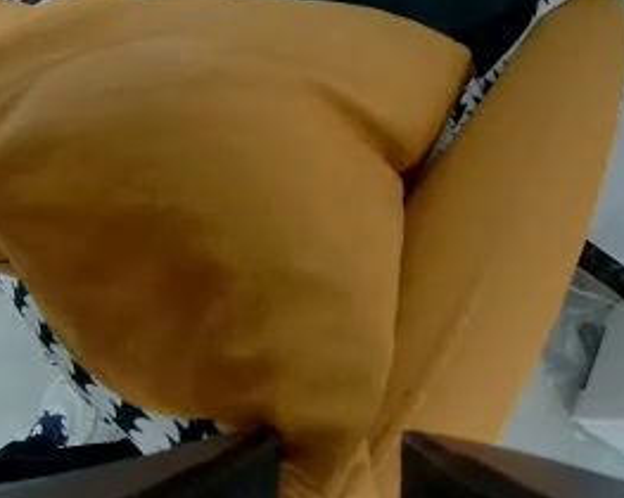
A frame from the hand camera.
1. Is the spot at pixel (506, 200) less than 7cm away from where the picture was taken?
no
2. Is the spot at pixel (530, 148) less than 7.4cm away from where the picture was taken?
no
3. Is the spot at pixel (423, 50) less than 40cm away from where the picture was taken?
yes
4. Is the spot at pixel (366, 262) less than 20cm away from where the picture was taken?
yes
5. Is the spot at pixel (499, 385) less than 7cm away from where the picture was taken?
no
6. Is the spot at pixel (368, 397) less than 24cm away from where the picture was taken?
yes
